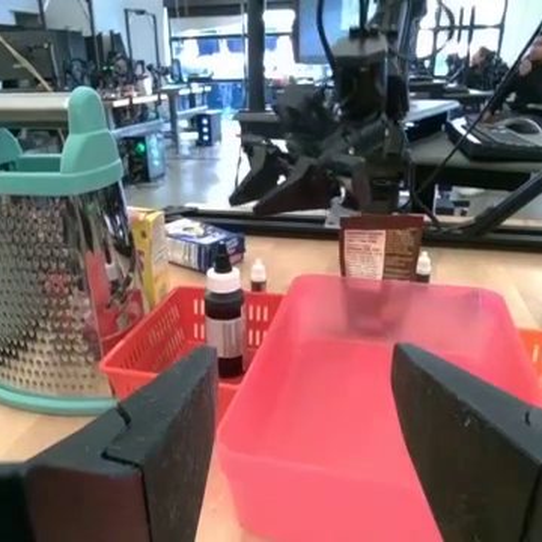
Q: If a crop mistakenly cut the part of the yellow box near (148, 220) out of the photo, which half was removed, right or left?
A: left
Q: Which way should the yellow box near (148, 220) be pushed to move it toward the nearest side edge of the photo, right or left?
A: left
